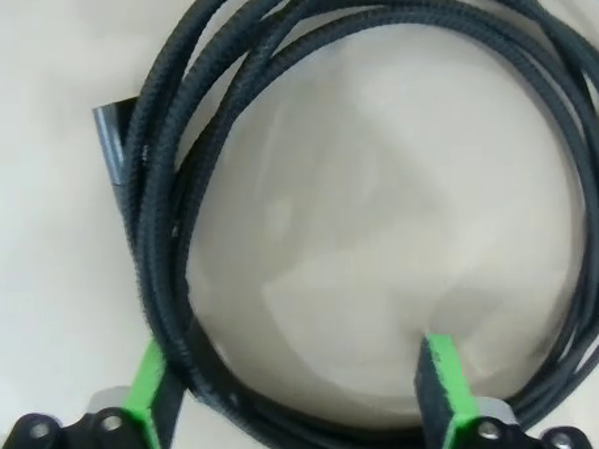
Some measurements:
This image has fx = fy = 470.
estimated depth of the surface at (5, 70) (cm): 11
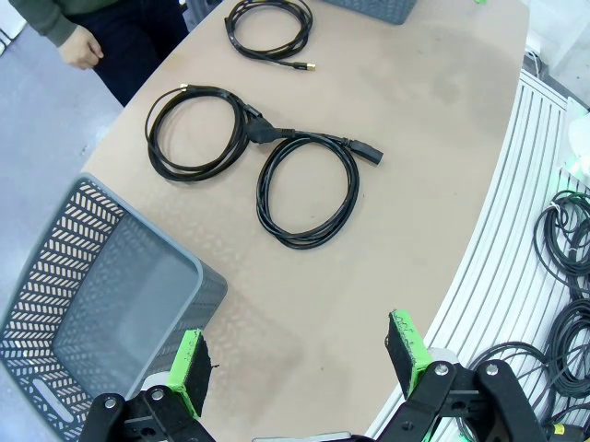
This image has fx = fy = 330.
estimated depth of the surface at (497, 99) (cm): 47
